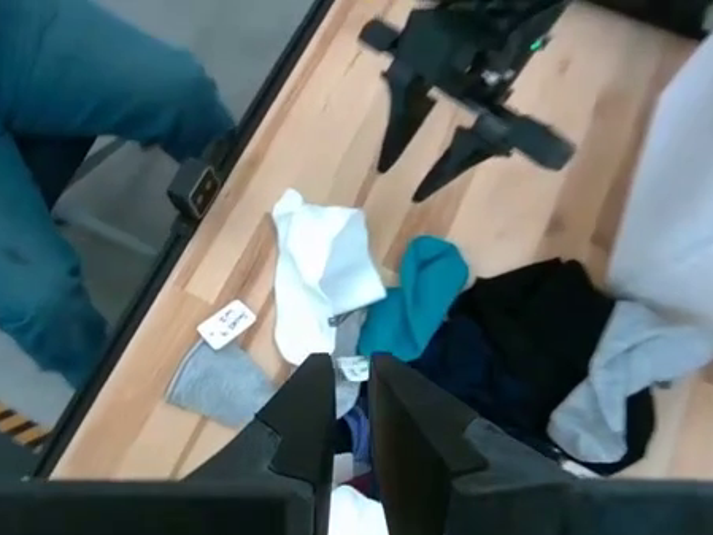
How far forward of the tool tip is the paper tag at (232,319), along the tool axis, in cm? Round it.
36
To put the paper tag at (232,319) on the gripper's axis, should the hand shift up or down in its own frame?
down
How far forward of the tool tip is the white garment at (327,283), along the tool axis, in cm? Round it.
37
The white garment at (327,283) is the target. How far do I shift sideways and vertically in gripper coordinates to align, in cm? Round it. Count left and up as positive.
-2, -11
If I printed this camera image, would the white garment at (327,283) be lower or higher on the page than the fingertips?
higher
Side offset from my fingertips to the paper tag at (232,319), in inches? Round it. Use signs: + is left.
3
